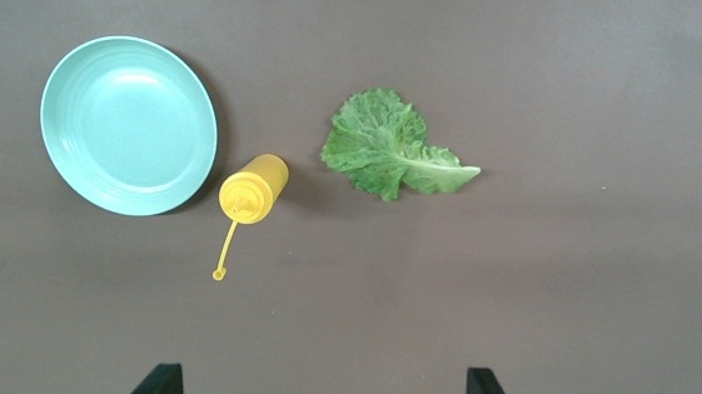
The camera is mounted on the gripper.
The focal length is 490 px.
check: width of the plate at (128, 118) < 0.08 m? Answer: No
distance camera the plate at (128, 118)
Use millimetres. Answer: 553
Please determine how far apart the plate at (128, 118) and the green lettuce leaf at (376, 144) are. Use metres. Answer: 0.286
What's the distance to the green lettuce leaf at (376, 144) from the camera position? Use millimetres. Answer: 542
